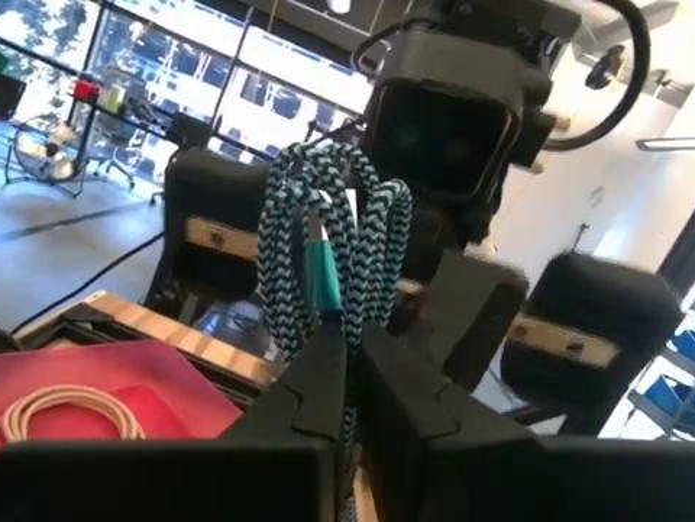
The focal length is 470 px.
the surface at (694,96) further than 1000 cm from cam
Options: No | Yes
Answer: No
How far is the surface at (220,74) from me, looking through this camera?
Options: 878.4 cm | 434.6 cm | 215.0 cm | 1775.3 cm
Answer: 434.6 cm
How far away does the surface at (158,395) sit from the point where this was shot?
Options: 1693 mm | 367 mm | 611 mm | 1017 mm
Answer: 611 mm
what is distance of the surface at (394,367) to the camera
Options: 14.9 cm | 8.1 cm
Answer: 8.1 cm
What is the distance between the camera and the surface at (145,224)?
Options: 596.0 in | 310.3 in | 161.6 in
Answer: 161.6 in
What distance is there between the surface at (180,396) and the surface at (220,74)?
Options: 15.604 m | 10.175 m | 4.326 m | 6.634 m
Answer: 4.326 m
